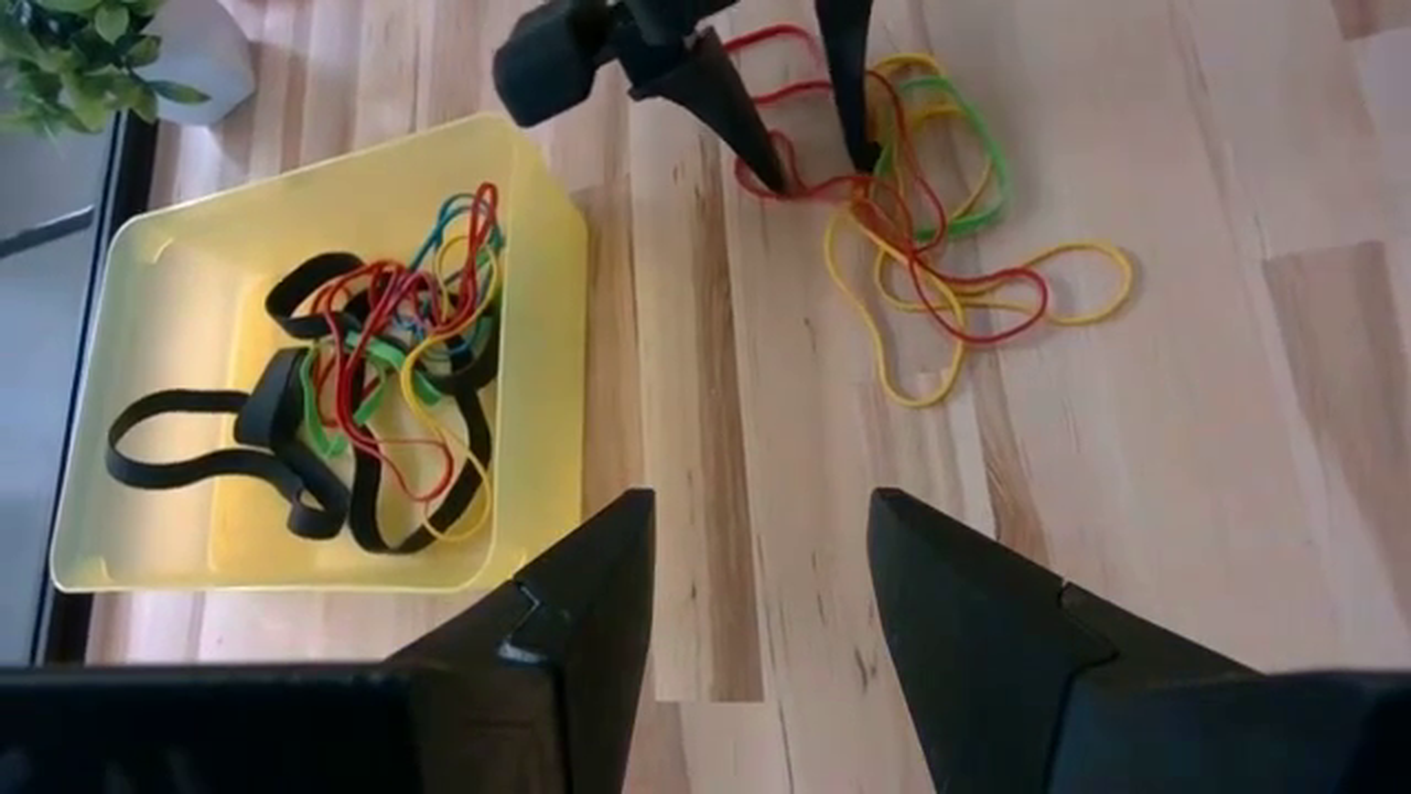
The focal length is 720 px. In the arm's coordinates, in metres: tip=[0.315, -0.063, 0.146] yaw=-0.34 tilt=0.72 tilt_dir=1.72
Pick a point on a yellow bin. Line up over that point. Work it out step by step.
Yellow bin: pixel (552, 287)
Where the gripper would land: (912, 567)
Gap right in the image ≈ -0.130 m
Gap up in the image ≈ 0.113 m
Image right, in the arm's axes = (cos(yaw), sin(yaw)) = (cos(-0.34), sin(-0.34)) = (0.943, -0.333)
Image up, in the arm's axes = (-sin(yaw), cos(yaw)) = (0.333, 0.943)
Move = gap right × image right + gap up × image up = -0.130 × (0.943, -0.333) + 0.113 × (0.333, 0.943) = (-0.085, 0.150) m
New position = tip + move = (0.315, -0.063) + (-0.085, 0.150) = (0.230, 0.087) m
Length of the move = √((-0.085)² + 0.150²) = 0.172 m
Lined up already (within 0.02 m)? 0.172 ≥ 0.02, so no
